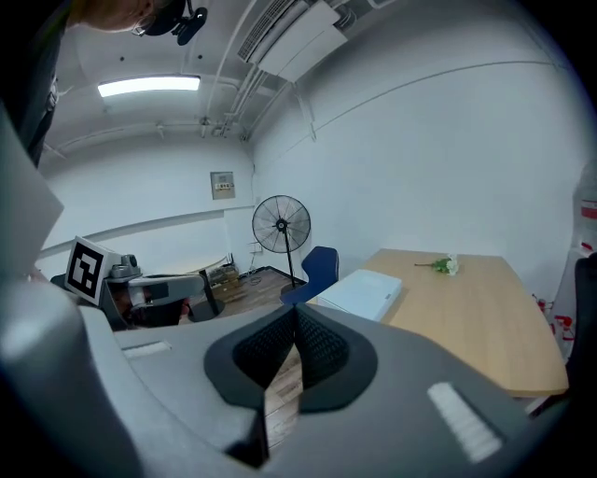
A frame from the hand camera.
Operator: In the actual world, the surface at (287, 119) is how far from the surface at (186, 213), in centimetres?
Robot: 294
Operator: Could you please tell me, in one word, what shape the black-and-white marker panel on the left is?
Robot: Square
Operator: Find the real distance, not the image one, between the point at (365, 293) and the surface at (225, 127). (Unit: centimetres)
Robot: 422
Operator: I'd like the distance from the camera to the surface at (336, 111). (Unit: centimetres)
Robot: 151
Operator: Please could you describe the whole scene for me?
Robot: This is a wide, fisheye view of a room with white walls, a bright ceiling light and exposed pipes overhead, with a grey gripper in the foreground. On the right is a light wood-coloured table holding a flat pale blue object and a white flower with a green stem. A dark blue chair and a black standing fan are beyond the table, and a black-and-white marker panel and other equipment are on the left.
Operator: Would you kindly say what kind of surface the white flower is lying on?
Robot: The white flower is lying on a light wood-coloured tabletop.
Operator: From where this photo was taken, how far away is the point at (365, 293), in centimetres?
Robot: 67
